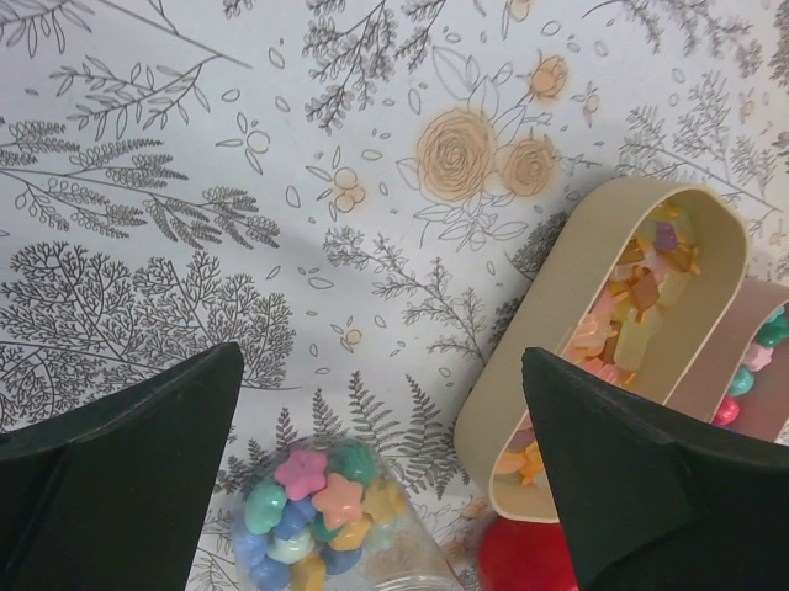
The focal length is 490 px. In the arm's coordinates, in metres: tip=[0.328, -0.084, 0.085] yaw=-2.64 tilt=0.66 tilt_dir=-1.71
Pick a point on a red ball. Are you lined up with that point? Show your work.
Red ball: at (524, 557)
Where the gripper would land, going straight down: (313, 289)
Error right in the picture: about 0.108 m
Error up in the picture: about -0.171 m
Picture right, in the arm's axes = (cos(yaw), sin(yaw)) = (cos(-2.64), sin(-2.64)) = (-0.877, -0.481)
Picture up, in the arm's axes = (-sin(yaw), cos(yaw)) = (0.481, -0.877)
Move = error right * picture right + error up * picture up = 0.108 * (-0.877, -0.481) + (-0.171) * (0.481, -0.877) = (-0.177, 0.098) m
New position = tip + move = (0.328, -0.084) + (-0.177, 0.098) = (0.151, 0.014) m
Distance to move = sqrt((-0.177)^2 + 0.098^2) = 0.202 m
Lined up (within 0.02 m)? 0.202 >= 0.02, so no
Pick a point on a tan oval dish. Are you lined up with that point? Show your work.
Tan oval dish: at (600, 227)
Where the gripper would land, going straight down: (313, 289)
Error right in the picture: about 0.126 m
Error up in the picture: about 0.023 m
Picture right, in the arm's axes = (cos(yaw), sin(yaw)) = (cos(-2.64), sin(-2.64)) = (-0.877, -0.481)
Picture up, in the arm's axes = (-sin(yaw), cos(yaw)) = (0.481, -0.877)
Move = error right * picture right + error up * picture up = 0.126 * (-0.877, -0.481) + 0.023 * (0.481, -0.877) = (-0.099, -0.081) m
New position = tip + move = (0.328, -0.084) + (-0.099, -0.081) = (0.229, -0.165) m
Distance to move = sqrt((-0.099)^2 + (-0.081)^2) = 0.128 m
Lined up (within 0.02 m)? 0.128 >= 0.02, so no
